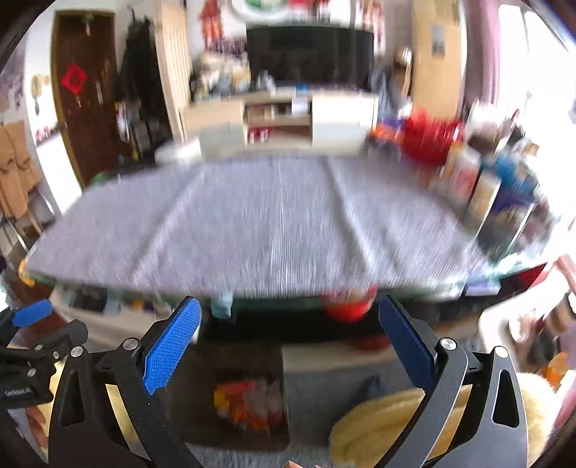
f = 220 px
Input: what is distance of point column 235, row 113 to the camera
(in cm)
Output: Somewhere near 141.4 cm.
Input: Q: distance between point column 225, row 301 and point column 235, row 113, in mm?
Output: ~1562 mm
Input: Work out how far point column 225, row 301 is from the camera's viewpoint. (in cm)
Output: Close to 23.4 cm.
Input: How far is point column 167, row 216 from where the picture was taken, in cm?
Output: The camera is 36.0 cm from point column 167, row 216.
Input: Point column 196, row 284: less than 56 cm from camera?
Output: Yes.
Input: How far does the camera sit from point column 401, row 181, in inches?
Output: Roughly 16.6 in.
